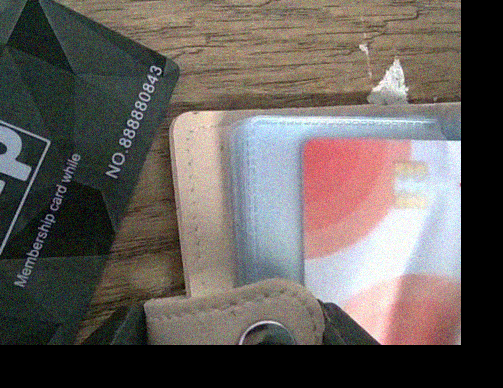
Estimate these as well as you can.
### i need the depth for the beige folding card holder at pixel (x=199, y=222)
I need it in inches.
4

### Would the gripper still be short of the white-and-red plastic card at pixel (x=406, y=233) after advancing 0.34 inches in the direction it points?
yes

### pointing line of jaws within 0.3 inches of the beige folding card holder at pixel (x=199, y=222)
no

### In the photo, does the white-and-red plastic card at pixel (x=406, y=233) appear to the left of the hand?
no

